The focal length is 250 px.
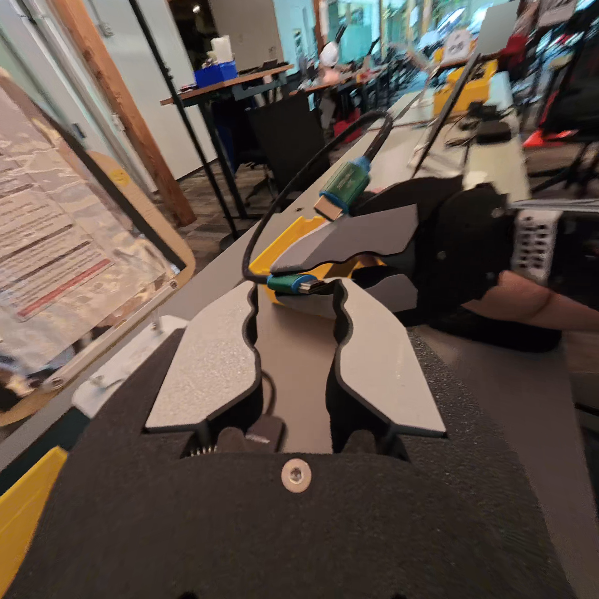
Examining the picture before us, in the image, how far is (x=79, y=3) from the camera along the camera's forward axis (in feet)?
6.327

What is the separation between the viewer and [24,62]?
2608 millimetres

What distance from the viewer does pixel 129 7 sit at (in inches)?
148.31

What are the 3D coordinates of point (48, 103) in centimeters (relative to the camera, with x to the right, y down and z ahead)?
(-285.0, -223.3, 285.7)

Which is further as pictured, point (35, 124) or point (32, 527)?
point (35, 124)

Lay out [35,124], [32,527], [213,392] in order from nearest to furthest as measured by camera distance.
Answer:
[213,392], [32,527], [35,124]

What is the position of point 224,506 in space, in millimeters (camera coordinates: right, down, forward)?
(-13, 37, 45)

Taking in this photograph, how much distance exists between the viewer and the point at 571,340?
1.091m

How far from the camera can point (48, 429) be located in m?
0.426

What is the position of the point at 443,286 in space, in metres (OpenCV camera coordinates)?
(0.094, -0.009, 0.163)

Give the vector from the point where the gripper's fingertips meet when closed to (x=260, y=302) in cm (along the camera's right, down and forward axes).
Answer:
(-8.5, 1.6, 41.1)

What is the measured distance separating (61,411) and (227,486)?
1.951 ft

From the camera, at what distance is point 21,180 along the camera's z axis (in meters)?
0.307

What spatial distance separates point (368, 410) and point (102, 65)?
10.809 feet

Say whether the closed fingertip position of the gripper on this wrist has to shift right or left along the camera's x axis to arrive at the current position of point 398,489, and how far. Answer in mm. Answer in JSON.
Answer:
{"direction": "right", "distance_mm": 20}

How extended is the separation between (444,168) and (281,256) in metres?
1.052

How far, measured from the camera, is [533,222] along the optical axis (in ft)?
0.453

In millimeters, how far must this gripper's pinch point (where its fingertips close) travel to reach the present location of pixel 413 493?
109

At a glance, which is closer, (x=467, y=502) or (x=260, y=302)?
(x=467, y=502)

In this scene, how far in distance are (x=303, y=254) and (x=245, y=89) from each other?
2.706m

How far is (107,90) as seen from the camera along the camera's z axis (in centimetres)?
219.6

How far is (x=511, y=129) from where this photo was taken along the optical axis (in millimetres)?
1018

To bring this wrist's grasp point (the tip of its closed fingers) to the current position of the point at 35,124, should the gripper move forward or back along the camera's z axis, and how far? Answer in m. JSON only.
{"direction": "forward", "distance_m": 0.173}

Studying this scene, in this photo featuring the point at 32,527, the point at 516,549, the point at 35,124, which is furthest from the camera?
the point at 35,124

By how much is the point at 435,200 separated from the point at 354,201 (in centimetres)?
4.9
